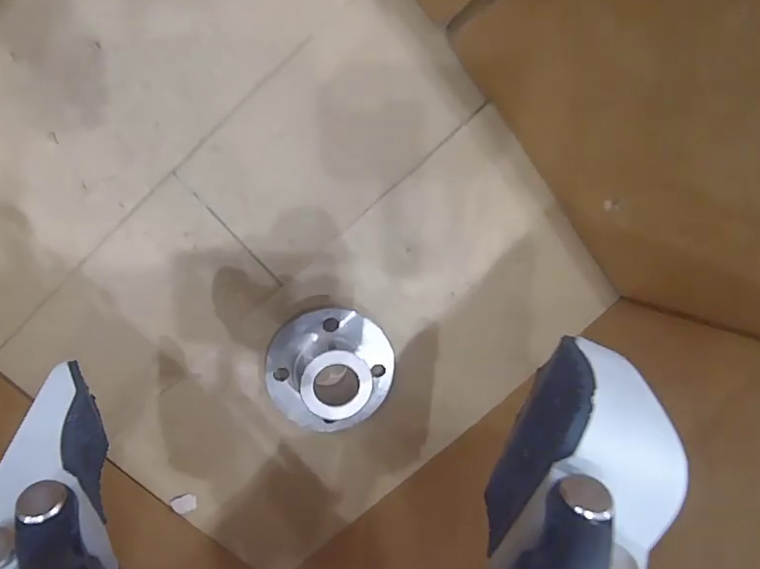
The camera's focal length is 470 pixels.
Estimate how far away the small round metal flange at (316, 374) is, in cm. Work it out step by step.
True span ≈ 5.6 cm
Endpoints: (270, 398), (387, 339)
Span in pixels = √((387 − 270)² + (398 − 339)²) = 131 px
Distance = focal length × true span ÷ span in pixels = 470 × 5.6 ÷ 131 = 20.1 cm
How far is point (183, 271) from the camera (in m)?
0.190
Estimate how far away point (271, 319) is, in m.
0.200
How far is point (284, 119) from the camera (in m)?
0.177
